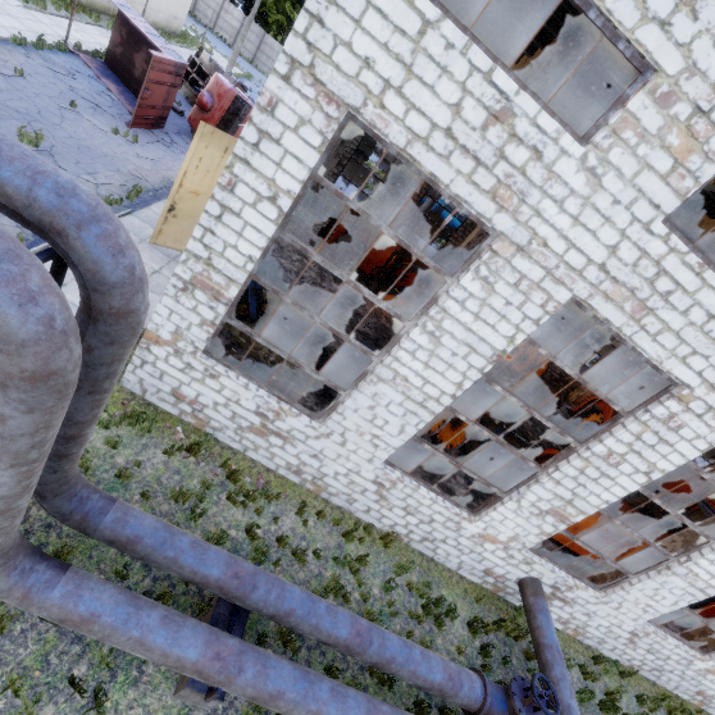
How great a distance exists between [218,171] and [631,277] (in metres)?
10.2

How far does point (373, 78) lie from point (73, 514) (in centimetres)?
708

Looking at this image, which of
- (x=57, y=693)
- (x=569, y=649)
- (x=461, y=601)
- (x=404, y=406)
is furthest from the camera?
(x=569, y=649)

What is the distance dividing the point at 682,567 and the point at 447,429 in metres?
6.53

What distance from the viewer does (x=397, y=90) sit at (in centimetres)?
546

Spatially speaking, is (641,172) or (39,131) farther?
(39,131)

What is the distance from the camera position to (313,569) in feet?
27.7

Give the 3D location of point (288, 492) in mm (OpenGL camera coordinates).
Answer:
(-1592, -3109, -9397)

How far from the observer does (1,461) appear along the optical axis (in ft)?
10.8

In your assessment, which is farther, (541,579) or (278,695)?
(541,579)

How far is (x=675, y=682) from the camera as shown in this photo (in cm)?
1301

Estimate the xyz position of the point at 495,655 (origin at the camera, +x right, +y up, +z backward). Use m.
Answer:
(3.26, -7.09, -9.91)

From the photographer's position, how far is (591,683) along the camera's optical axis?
11.3 meters

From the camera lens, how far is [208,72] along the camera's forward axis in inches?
916

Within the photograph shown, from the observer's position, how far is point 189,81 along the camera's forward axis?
2391cm

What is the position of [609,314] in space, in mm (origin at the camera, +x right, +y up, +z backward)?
(4122, 707, -6885)

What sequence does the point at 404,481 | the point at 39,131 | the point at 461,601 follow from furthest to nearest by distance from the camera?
the point at 39,131, the point at 461,601, the point at 404,481

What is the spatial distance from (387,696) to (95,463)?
6855 mm

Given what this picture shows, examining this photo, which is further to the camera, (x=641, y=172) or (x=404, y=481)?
(x=404, y=481)

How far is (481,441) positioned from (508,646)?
5747 mm

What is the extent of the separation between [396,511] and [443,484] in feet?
10.7

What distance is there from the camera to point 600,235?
6237mm

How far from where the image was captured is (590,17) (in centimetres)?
502
